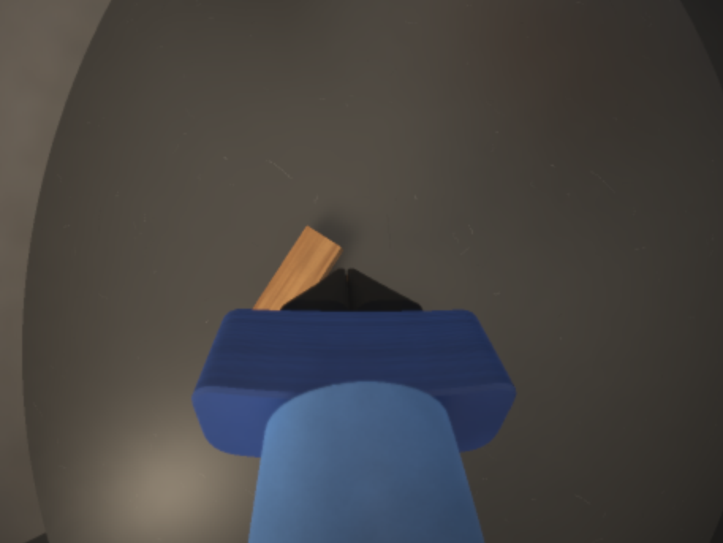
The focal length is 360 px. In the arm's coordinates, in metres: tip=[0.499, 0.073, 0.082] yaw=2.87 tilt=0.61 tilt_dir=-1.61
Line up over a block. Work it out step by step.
Block: at (299, 269)
Going straight down, the gripper lands at: (355, 280)
Offset right in the image ~ -0.037 m
Offset up in the image ~ 0.006 m
Image right, in the arm's axes = (cos(yaw), sin(yaw)) = (cos(2.87), sin(2.87)) = (-0.963, 0.268)
Image up, in the arm's axes = (-sin(yaw), cos(yaw)) = (-0.268, -0.963)
Move = offset right * image right + offset up * image up = -0.037 * (-0.963, 0.268) + 0.006 * (-0.268, -0.963) = (0.034, -0.016) m
Goal = tip + move = (0.499, 0.073) + (0.034, -0.016) = (0.533, 0.057) m
Distance to move = sqrt(0.034**2 + (-0.016)**2) = 0.038 m
Already lined up (within 0.02 m)? 0.038 >= 0.02, so no
